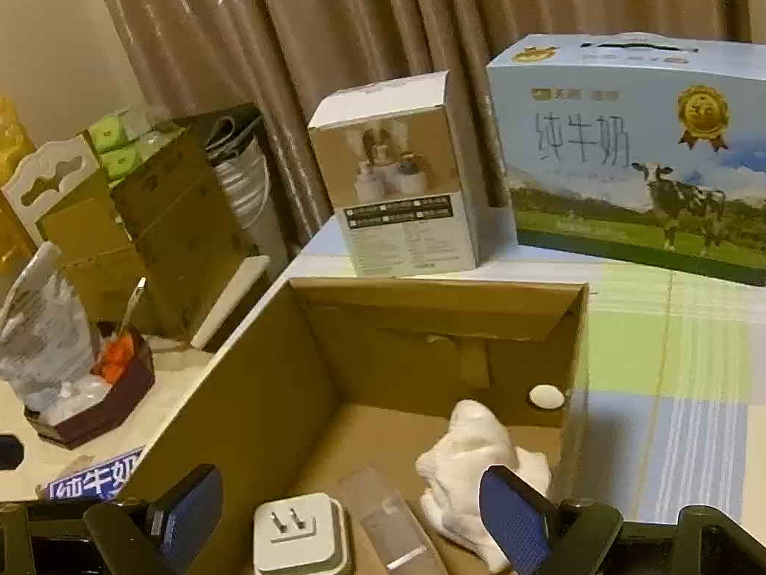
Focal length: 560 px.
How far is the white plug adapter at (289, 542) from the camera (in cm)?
37.3
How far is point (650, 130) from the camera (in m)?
0.399
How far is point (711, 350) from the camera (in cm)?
38.6
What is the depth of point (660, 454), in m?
0.339
